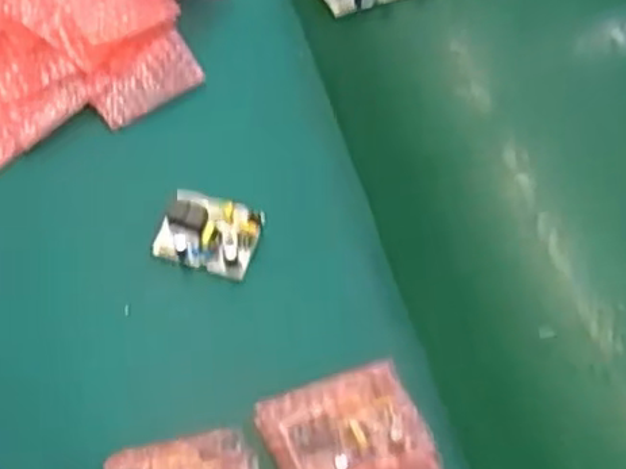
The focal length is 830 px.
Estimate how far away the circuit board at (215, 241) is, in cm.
70.7
